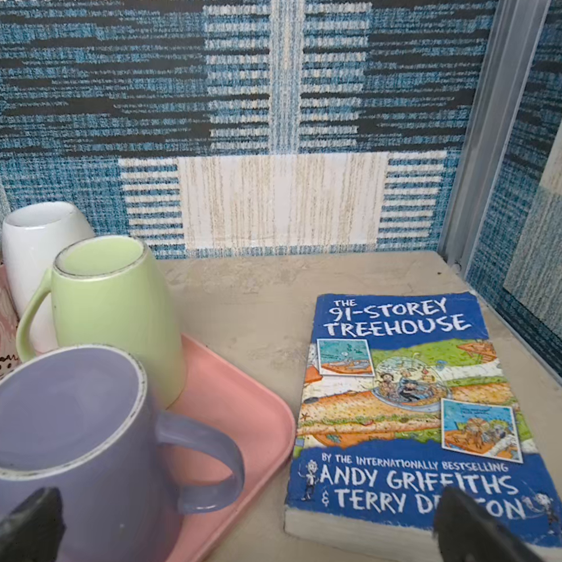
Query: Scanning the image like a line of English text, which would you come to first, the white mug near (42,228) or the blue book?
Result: The white mug.
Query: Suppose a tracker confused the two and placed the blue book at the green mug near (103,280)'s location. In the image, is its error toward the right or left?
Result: Left.
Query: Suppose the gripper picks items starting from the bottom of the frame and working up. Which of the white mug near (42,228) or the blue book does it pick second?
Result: The white mug.
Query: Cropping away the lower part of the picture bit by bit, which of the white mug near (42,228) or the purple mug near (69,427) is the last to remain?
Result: The white mug.
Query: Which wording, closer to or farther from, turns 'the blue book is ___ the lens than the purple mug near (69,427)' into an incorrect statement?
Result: Closer to.
